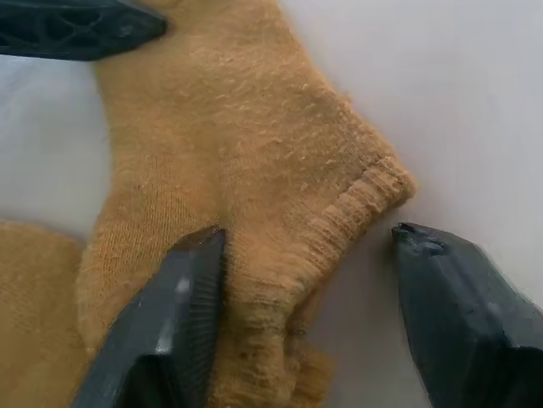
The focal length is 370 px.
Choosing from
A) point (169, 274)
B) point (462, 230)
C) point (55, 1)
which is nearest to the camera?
point (169, 274)

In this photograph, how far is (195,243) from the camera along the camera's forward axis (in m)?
0.08

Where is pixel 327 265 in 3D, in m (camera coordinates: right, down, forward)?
(0.014, 0.015, 0.089)

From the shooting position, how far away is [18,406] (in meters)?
0.10

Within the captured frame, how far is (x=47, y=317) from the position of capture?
106mm

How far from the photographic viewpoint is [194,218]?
0.336 ft

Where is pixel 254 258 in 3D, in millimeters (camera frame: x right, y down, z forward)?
(-4, 13, 91)

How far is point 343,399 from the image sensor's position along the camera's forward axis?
0.08 meters

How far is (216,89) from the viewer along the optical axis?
11.6 centimetres

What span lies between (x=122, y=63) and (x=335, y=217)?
0.10 meters

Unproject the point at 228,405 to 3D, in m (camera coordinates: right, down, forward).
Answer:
(-0.009, 0.044, 0.079)

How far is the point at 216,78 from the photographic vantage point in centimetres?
11.7

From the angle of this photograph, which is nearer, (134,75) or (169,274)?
(169,274)

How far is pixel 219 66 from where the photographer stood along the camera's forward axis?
119 mm

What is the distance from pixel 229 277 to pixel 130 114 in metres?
0.07

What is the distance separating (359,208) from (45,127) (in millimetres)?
122

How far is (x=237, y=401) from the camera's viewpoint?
80 mm

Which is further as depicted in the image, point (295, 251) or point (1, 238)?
point (1, 238)

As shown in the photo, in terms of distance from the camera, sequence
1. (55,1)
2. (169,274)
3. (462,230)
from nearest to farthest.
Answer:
1. (169,274)
2. (462,230)
3. (55,1)

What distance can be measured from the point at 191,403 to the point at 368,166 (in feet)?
0.22

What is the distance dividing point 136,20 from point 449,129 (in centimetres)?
11.0

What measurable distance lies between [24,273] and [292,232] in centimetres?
8.3

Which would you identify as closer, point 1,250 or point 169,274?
point 169,274
